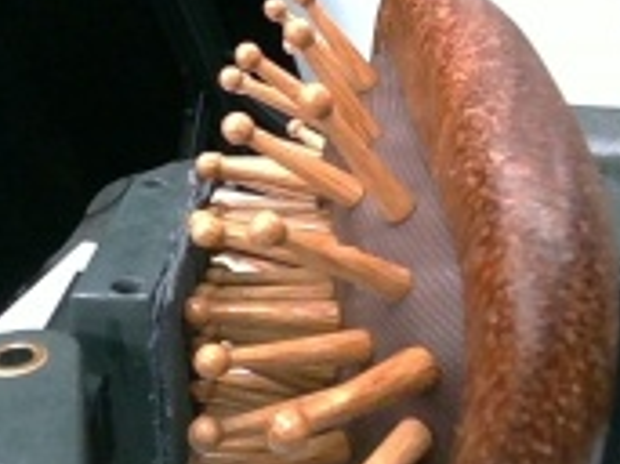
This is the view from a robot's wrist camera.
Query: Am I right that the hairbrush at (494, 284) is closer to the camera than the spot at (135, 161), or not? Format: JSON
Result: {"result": true}
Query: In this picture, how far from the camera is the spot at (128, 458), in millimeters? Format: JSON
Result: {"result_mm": 82}
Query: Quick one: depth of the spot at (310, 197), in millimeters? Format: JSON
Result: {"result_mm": 109}
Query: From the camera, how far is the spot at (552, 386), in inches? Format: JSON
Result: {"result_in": 2.5}
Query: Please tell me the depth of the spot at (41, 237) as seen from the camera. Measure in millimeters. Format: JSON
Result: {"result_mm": 1518}
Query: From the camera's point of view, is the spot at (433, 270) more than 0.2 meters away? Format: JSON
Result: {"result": false}
